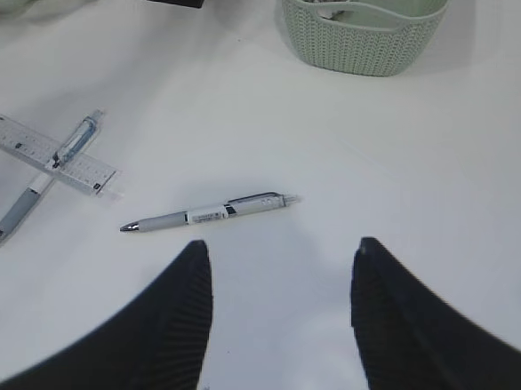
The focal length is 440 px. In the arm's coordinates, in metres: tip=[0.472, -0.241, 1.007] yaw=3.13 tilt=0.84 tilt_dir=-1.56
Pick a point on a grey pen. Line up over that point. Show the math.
Grey pen: pixel (268, 201)
Spot straight below the gripper: (283, 314)
Error right in the image ~ -0.011 m
Error up in the image ~ 0.091 m
Image right, in the arm's axes = (cos(yaw), sin(yaw)) = (cos(3.13), sin(3.13)) = (-1.000, 0.012)
Image up, in the arm's axes = (-sin(yaw), cos(yaw)) = (-0.012, -1.000)
Move = error right * image right + error up * image up = -0.011 * (-1.000, 0.012) + 0.091 * (-0.012, -1.000) = (0.010, -0.091) m
Target = tip + move = (0.472, -0.241) + (0.010, -0.091) = (0.482, -0.332) m
Distance to move = sqrt(0.010**2 + (-0.091)**2) = 0.092 m
Lined up to begin with (within 0.02 m)? 0.092 >= 0.02, so no
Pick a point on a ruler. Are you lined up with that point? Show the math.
Ruler: pixel (84, 172)
Spot straight below the gripper: (283, 314)
Error right in the image ~ -0.176 m
Error up in the image ~ 0.125 m
Image right, in the arm's axes = (cos(yaw), sin(yaw)) = (cos(3.13), sin(3.13)) = (-1.000, 0.012)
Image up, in the arm's axes = (-sin(yaw), cos(yaw)) = (-0.012, -1.000)
Move = error right * image right + error up * image up = -0.176 * (-1.000, 0.012) + 0.125 * (-0.012, -1.000) = (0.174, -0.127) m
Target = tip + move = (0.472, -0.241) + (0.174, -0.127) = (0.646, -0.368) m
Distance to move = sqrt(0.174**2 + (-0.127)**2) = 0.215 m
Lined up (within 0.02 m)? 0.215 >= 0.02, so no
